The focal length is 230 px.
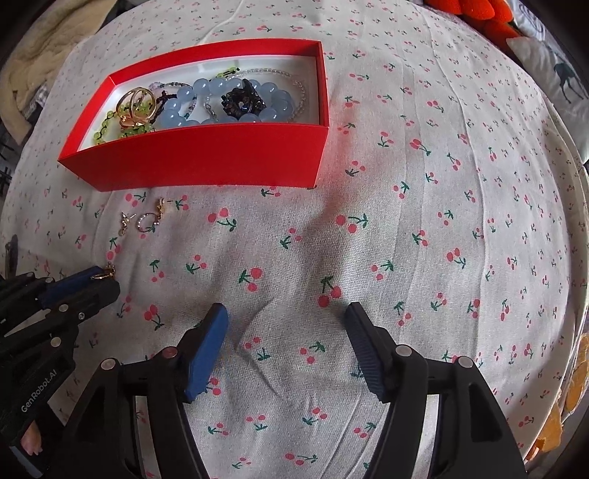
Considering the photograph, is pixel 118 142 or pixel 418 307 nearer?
pixel 118 142

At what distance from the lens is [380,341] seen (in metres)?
0.080

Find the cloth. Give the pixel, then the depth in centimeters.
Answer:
(441,220), 13.0 centimeters

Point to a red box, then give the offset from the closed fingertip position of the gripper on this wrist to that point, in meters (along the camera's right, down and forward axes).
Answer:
(206,158), offset (-0.045, -0.086, -0.018)

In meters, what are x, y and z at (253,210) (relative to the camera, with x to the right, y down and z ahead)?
(-0.021, -0.023, 0.136)

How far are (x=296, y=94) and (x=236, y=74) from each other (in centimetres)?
5.0

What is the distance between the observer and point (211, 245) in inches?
5.21

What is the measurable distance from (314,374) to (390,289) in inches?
2.54

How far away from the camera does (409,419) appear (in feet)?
0.137

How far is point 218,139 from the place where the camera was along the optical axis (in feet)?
0.313

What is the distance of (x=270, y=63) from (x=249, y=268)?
5.56 inches

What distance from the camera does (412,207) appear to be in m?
0.131

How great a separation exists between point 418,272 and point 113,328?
0.203 metres

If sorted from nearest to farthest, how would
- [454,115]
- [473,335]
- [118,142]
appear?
[118,142]
[473,335]
[454,115]

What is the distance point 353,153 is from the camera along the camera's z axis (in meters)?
0.141

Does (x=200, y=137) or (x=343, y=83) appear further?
(x=343, y=83)

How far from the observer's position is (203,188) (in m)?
0.140

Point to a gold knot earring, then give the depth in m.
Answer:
(105, 273), 0.125 m

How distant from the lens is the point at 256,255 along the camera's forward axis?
0.131 meters

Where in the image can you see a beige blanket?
(33, 55)

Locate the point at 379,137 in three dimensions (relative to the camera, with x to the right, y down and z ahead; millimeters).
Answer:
(68, -83, 145)
